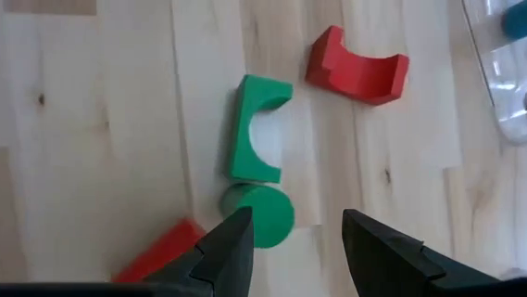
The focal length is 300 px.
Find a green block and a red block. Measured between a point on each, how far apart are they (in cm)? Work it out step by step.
Green block: at (264, 93), depth ≈ 17.5 cm
Red block: at (367, 78), depth ≈ 21.2 cm
Difference across the image ≈ 7.4 cm
Depth difference = 21.2 − 17.5 = 3.7 cm
Distance = √(difference across the image² + depth difference²) = √(7.4² + 3.7²) = 8.3 cm
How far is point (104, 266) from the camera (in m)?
0.176
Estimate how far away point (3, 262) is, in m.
0.163
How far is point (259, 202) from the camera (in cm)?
14.2
